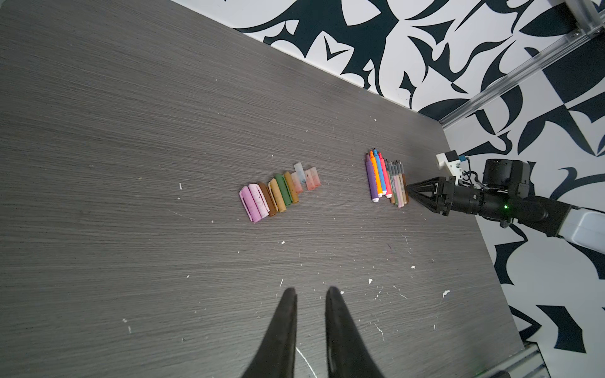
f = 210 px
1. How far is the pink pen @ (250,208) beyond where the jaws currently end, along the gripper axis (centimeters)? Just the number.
22.9
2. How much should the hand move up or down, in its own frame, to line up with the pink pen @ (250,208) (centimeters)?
down 10.4
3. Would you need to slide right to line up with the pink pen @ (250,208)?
no
